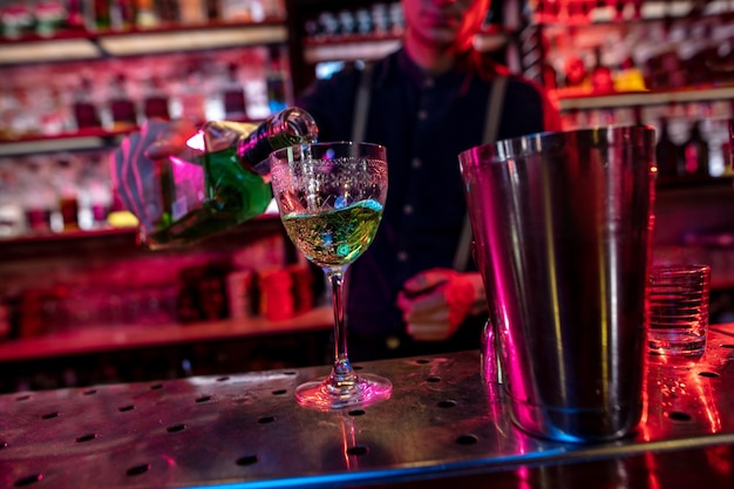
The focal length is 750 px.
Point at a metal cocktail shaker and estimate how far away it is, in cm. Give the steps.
Pixel: (566, 273)
Endpoints: (557, 133), (578, 440)
Span in pixels = √((578 − 557)² + (440 − 133)²) = 308 px
True span ≈ 15.6 cm
Distance = focal length × true span ÷ span in pixels = 750 × 15.6 ÷ 308 = 38.0 cm
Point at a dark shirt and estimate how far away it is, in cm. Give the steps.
Pixel: (414, 174)
Endpoints: (367, 357), (466, 56)
Span in pixels = √((466 − 367)² + (357 − 56)²) = 317 px
True span ≈ 43.7 cm
Distance = focal length × true span ÷ span in pixels = 750 × 43.7 ÷ 317 = 103.4 cm
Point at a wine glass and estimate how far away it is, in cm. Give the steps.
Pixel: (333, 240)
Endpoints: (326, 144), (345, 405)
Span in pixels = √((345 − 326)² + (405 − 144)²) = 262 px
True span ≈ 16.9 cm
Distance = focal length × true span ÷ span in pixels = 750 × 16.9 ÷ 262 = 48.4 cm
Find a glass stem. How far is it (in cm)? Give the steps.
Pixel: (340, 334)
Endpoints: (335, 269), (344, 389)
Span in pixels = √((344 − 335)² + (389 − 269)²) = 120 px
True span ≈ 8.1 cm
Distance = focal length × true span ÷ span in pixels = 750 × 8.1 ÷ 120 = 50.6 cm
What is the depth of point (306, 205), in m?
0.480
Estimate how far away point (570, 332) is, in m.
0.377
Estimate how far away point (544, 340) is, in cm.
38.2
